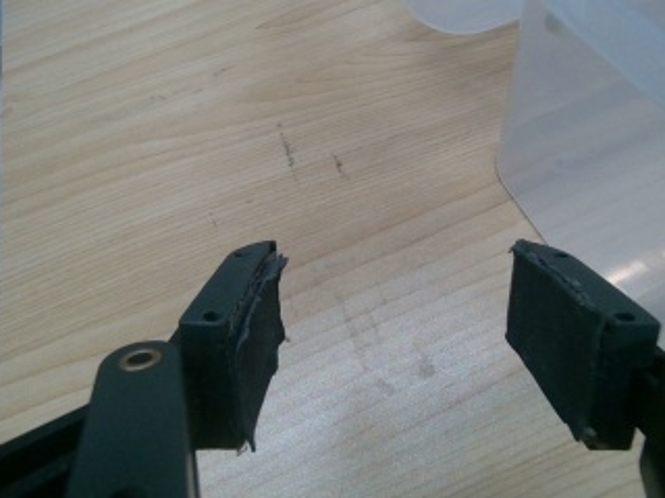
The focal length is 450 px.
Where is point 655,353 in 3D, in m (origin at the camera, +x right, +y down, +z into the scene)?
(0.052, 0.017, 0.070)

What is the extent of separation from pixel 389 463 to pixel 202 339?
108mm

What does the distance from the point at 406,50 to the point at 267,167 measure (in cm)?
10.0

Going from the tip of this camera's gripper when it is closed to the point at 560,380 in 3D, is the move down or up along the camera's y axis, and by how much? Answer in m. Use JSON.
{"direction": "down", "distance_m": 0.019}

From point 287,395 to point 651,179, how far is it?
0.134m

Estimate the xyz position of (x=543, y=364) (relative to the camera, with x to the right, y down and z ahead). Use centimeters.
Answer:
(4.3, 2.3, 9.0)

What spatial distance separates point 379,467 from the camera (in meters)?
0.151

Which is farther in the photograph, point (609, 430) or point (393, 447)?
point (393, 447)

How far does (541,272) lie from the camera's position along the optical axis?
0.290 ft

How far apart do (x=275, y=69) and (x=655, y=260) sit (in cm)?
20.3

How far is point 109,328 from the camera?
0.632 ft

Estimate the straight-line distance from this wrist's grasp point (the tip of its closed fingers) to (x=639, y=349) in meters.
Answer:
0.056

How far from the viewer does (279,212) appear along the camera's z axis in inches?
8.09

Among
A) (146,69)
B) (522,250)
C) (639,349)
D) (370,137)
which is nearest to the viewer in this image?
(639,349)

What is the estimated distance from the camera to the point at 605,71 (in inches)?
4.38

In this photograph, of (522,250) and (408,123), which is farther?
(408,123)

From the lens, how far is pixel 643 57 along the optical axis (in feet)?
0.305

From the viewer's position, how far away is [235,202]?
21.3 cm

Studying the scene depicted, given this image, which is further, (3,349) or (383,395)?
(3,349)

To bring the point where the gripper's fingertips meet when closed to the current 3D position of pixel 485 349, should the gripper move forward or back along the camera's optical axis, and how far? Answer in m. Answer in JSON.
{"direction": "forward", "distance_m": 0.051}

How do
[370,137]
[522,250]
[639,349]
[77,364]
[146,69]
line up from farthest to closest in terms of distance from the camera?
1. [146,69]
2. [370,137]
3. [77,364]
4. [522,250]
5. [639,349]

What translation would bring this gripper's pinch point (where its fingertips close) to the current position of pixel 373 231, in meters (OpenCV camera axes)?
(0.003, -0.014, 0.081)

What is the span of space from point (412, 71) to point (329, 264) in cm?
11.6

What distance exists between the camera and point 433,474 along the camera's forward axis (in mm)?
148

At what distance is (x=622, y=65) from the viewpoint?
0.322 ft

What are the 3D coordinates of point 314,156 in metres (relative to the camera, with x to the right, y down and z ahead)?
(-0.008, -0.045, 0.217)

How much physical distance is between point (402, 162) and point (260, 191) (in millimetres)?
67
